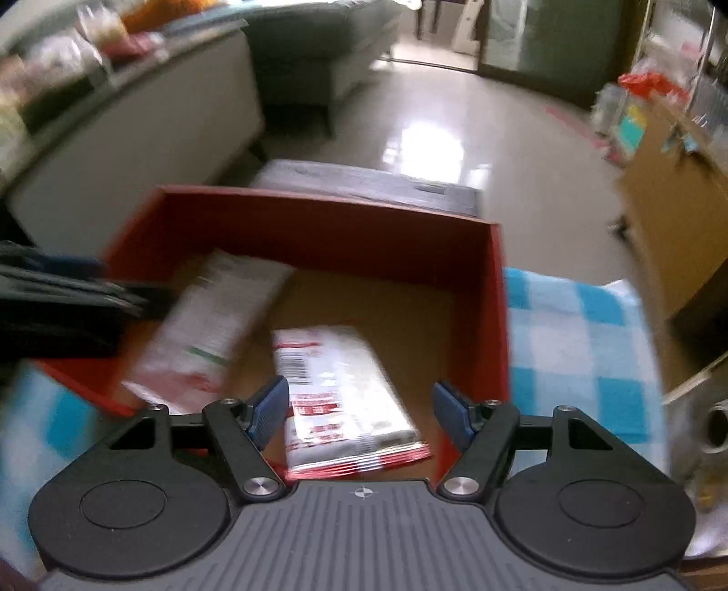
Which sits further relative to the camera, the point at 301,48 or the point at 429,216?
the point at 301,48

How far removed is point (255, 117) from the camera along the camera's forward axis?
26.89 inches

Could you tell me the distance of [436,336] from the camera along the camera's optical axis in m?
0.242

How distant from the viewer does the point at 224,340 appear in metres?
0.215

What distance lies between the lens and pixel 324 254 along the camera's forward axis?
0.261 meters

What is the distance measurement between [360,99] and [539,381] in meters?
1.168

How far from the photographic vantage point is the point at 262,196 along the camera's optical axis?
0.768 feet

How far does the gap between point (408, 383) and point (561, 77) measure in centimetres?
178.9

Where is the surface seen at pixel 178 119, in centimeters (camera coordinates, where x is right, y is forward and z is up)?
(-32.3, 45.8, 32.8)

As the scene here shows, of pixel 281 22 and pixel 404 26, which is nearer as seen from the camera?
pixel 281 22

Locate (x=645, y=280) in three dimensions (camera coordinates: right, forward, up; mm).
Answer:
(671, 600, 67)

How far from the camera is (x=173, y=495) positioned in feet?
0.159

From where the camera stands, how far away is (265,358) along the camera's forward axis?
0.748 ft

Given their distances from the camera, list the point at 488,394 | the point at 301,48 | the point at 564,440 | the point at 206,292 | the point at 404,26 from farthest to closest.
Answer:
1. the point at 404,26
2. the point at 301,48
3. the point at 206,292
4. the point at 488,394
5. the point at 564,440

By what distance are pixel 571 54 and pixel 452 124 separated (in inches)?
37.86

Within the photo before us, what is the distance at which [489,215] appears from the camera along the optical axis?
708 mm

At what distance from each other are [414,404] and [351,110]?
3.517 feet

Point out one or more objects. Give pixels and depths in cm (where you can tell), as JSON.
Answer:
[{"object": "red-and-white packet", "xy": [341, 399]}, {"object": "blue-and-white checked cloth", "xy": [573, 327], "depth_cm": 24.5}, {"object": "box", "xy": [318, 227], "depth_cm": 24.5}, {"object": "white packet", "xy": [218, 318], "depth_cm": 22.3}]
